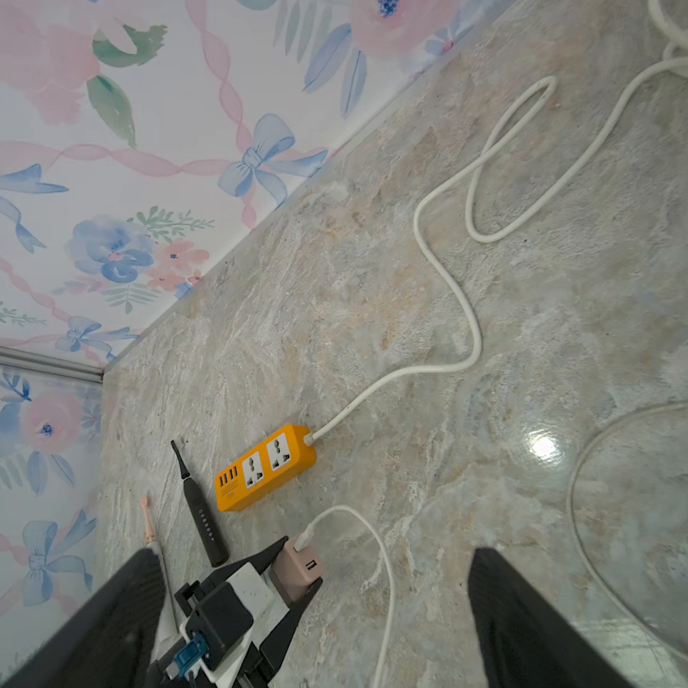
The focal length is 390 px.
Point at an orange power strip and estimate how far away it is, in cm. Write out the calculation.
Position in the image: (273, 463)
Endpoints: (251, 450), (276, 488)
Size in the image = √((276 − 251)² + (488 − 450)²) = 45 px
True size ≈ 5.6 cm
Depth = focal length × true size ÷ size in the image = 390 × 5.6 ÷ 45 = 48.5 cm
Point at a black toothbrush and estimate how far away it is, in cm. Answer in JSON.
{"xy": [196, 501], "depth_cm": 57.8}
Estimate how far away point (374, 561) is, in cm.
40.0
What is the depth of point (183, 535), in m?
0.604
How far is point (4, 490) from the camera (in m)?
0.766
